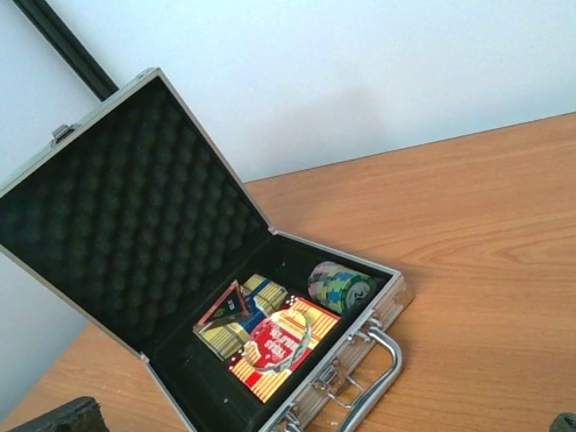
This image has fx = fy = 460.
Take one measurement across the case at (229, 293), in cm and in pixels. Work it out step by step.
Actual size ≈ 33.4 cm
Edge pixels: (60, 127), (359, 422)
Size in pixels = √((359 − 60)² + (422 − 127)²) = 420 px
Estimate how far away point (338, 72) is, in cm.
57.2
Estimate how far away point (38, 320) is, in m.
0.706
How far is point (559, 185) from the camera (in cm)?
39.5
